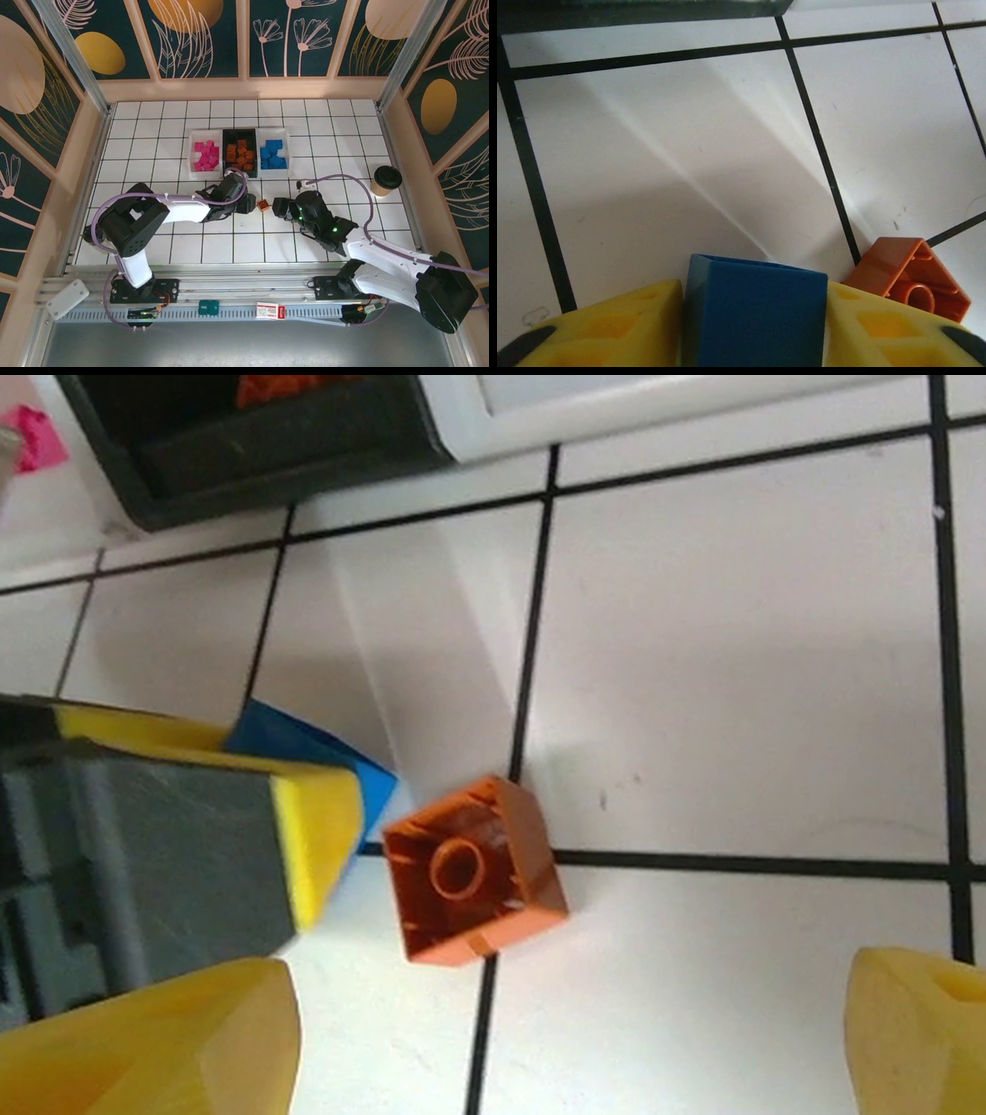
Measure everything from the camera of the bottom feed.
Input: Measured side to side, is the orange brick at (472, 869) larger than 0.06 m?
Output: Nope
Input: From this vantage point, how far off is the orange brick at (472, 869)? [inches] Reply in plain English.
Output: The distance from the camera to the orange brick at (472, 869) is 7.5 in.
